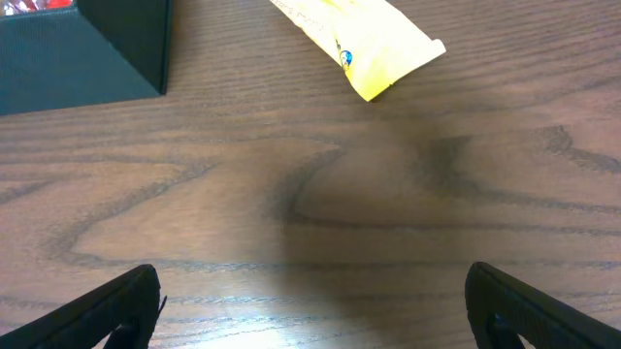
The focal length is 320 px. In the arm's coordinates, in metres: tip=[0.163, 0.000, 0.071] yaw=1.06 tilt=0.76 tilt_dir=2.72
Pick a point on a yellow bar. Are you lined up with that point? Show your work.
Yellow bar: pixel (354, 36)
Where the gripper would land, going straight down: (320, 285)
Error right in the image ≈ 0.024 m
Error up in the image ≈ 0.142 m
Image right, in the arm's axes = (cos(yaw), sin(yaw)) = (cos(1.06), sin(1.06)) = (0.489, 0.872)
Image up, in the arm's axes = (-sin(yaw), cos(yaw)) = (-0.872, 0.489)
Move = error right × image right + error up × image up = 0.024 × (0.489, 0.872) + 0.142 × (-0.872, 0.489) = (-0.112, 0.090) m
Target = tip + move = (0.163, 0.000) + (-0.112, 0.090) = (0.051, 0.090) m
Length of the move = √((-0.112)² + 0.090²) = 0.144 m
Lined up (within 0.02 m)? 0.144 ≥ 0.02, so no
